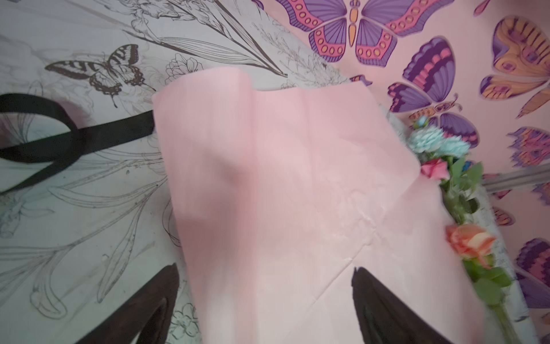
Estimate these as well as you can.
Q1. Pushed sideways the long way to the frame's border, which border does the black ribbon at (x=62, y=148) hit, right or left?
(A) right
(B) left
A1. (A) right

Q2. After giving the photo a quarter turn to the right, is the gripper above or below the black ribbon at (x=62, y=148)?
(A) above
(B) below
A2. (B) below

